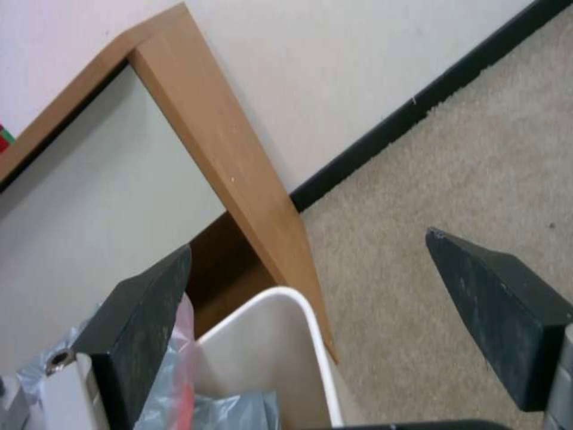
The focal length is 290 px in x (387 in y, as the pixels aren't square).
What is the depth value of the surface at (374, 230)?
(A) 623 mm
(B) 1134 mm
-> A
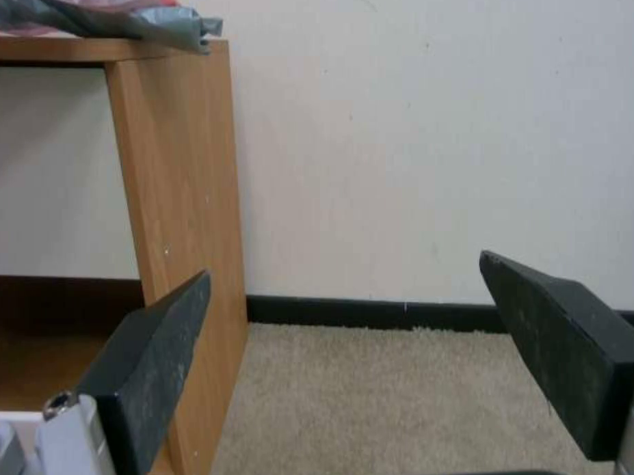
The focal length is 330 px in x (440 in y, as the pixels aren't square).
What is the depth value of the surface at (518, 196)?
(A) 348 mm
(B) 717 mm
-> B
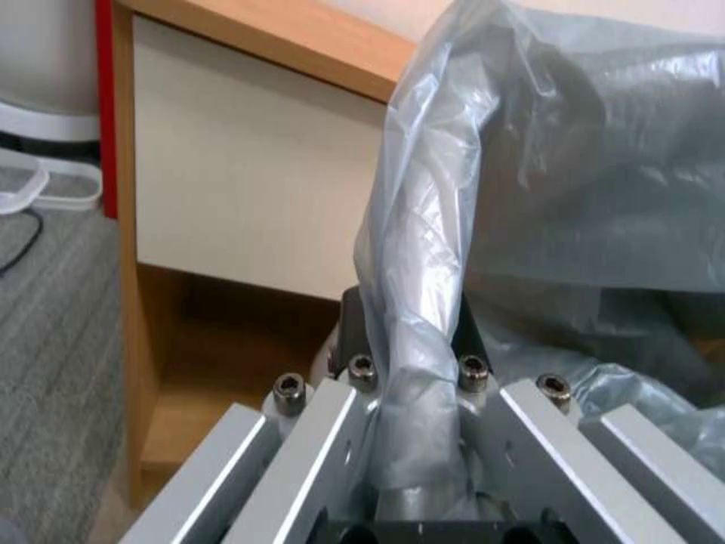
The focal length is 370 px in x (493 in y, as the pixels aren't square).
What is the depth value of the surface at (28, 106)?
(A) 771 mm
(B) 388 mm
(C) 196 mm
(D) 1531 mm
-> A
